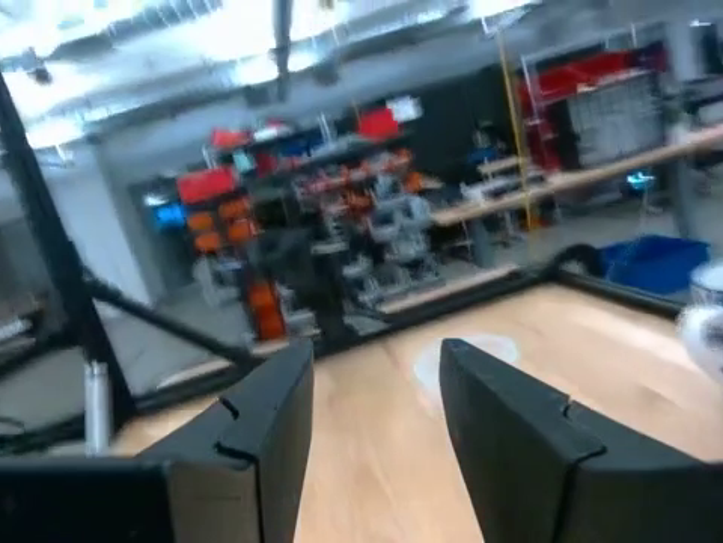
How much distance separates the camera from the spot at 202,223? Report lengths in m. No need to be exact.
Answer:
2.5
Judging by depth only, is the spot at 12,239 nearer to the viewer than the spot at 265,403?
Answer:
nope
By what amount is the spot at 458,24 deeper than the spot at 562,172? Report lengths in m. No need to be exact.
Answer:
2.0
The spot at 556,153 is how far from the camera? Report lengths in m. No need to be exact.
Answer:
2.5
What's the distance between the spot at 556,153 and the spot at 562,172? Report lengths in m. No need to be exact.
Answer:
0.1
